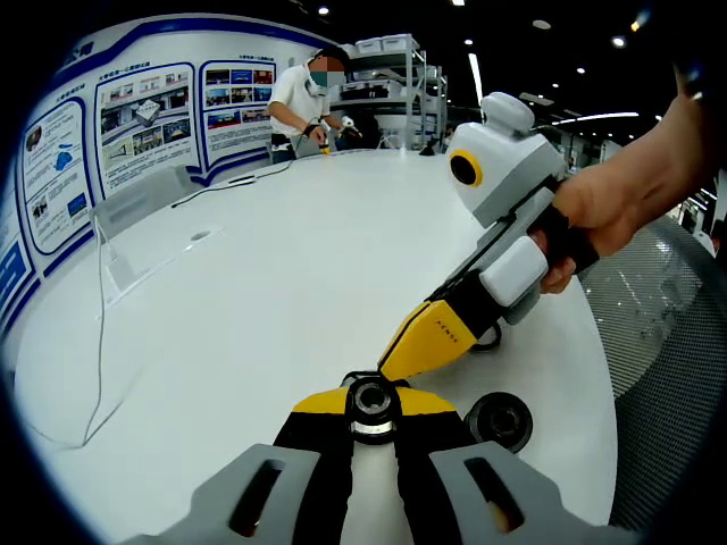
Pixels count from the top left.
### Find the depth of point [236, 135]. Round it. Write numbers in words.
one hundred seventy-seven centimetres

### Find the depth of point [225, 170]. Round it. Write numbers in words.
one hundred eighty-three centimetres

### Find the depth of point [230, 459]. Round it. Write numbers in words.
ten centimetres

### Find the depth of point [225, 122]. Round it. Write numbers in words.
one hundred fifty-eight centimetres

